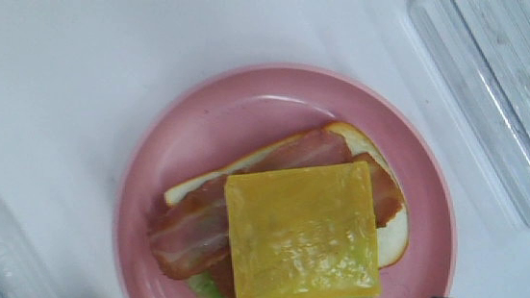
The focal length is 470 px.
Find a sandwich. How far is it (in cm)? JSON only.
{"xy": [281, 237], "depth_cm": 27.9}
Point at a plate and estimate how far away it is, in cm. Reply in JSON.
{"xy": [240, 111], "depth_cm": 30.6}
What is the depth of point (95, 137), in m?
0.305
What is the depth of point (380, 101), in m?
0.290
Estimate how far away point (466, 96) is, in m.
0.330
